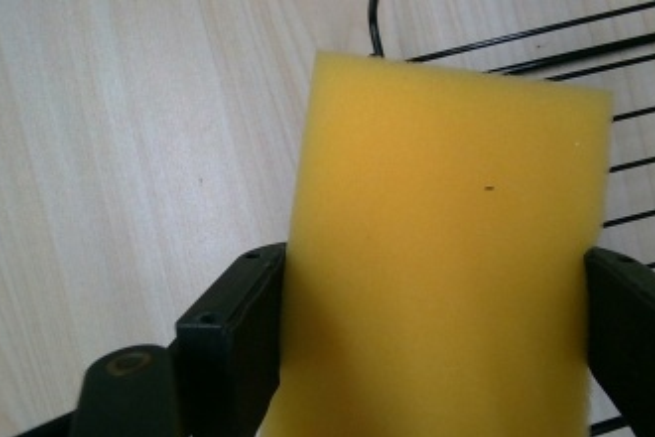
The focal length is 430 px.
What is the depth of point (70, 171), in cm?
17.6
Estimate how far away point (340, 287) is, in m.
0.079
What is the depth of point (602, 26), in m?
0.184
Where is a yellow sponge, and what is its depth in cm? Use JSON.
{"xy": [449, 207], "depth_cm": 7.9}
